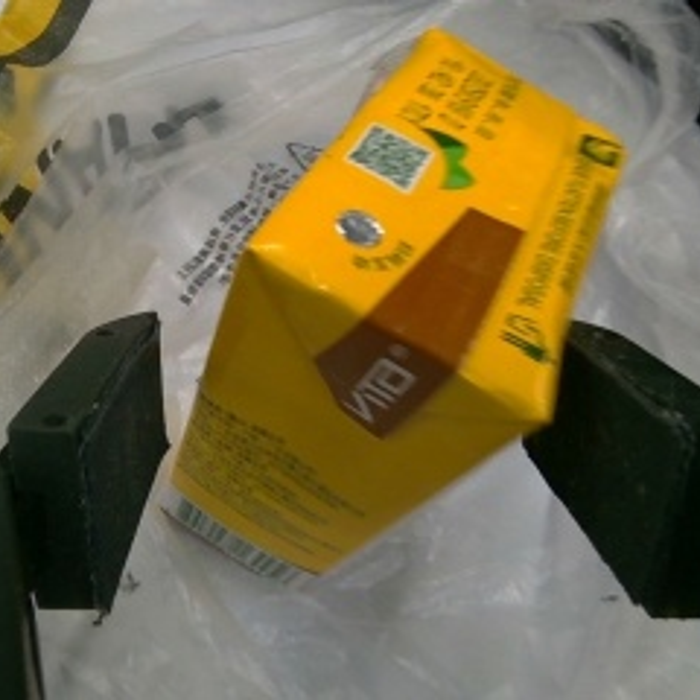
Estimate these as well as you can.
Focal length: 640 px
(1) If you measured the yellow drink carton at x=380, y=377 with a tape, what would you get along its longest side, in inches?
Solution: 4.4 in.
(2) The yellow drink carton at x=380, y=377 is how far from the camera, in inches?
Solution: 3.1 in.
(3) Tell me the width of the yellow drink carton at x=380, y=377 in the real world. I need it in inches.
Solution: 1.6 in.
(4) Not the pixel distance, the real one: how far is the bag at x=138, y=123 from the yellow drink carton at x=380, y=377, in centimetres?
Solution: 15.2 cm.
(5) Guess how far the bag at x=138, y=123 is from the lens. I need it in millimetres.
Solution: 197 mm.
